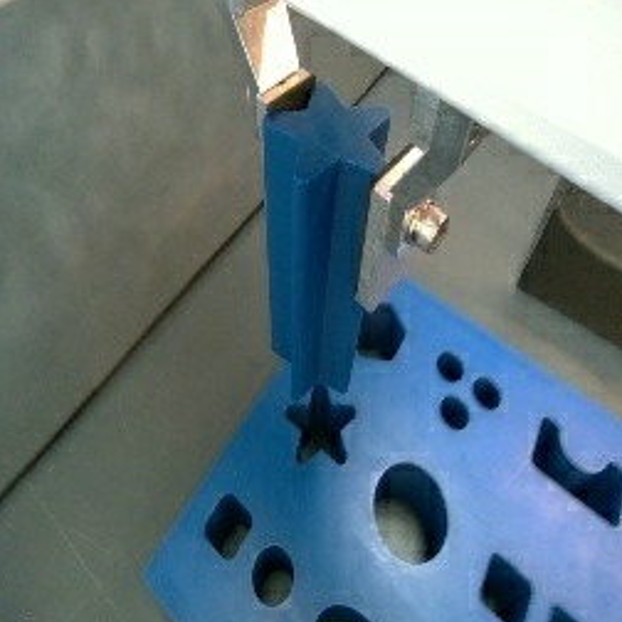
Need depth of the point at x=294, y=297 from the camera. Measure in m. about 0.140 meters
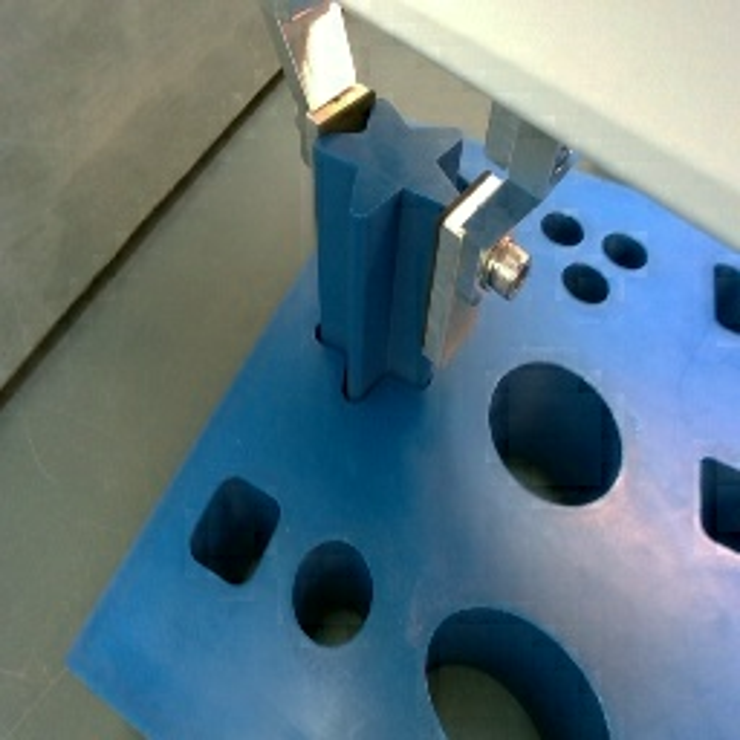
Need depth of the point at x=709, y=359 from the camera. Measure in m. about 0.162 meters
